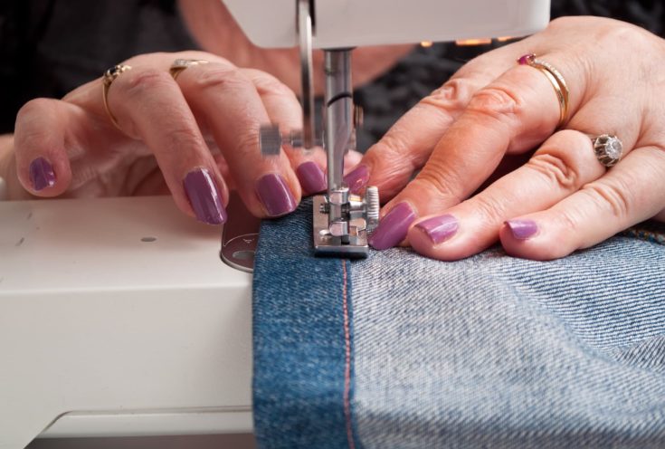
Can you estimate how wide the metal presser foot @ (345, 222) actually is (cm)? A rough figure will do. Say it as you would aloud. two centimetres
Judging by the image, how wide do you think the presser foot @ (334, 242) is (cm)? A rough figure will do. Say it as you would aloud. two centimetres
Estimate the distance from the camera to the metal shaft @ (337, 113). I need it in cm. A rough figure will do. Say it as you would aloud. thirty-three centimetres
